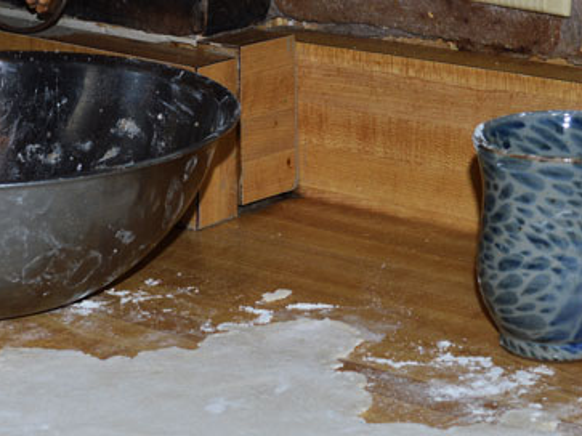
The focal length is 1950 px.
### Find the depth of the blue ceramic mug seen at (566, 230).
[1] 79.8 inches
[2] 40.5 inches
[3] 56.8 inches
[2]

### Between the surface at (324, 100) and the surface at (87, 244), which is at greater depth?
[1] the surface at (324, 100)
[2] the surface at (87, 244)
[1]

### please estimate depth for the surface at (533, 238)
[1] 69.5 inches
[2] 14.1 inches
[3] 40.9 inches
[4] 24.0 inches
[3]

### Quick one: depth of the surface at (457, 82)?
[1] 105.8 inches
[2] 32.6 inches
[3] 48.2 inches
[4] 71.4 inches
[3]

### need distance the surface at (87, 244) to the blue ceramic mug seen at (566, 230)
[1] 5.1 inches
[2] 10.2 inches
[2]

